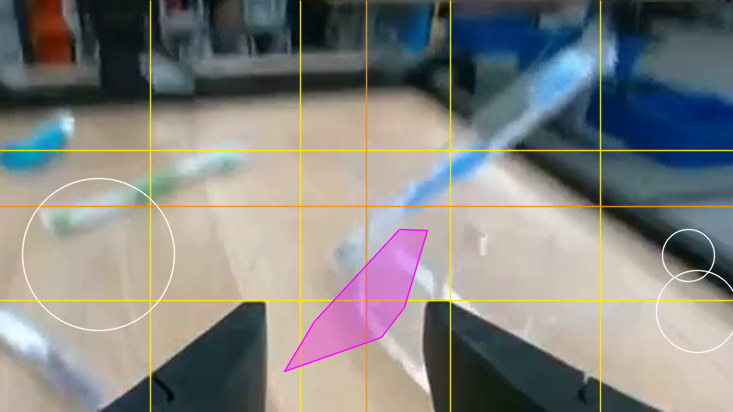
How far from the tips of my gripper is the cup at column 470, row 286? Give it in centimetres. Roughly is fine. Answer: Distance from the fingertips to the cup at column 470, row 286: 30 centimetres.
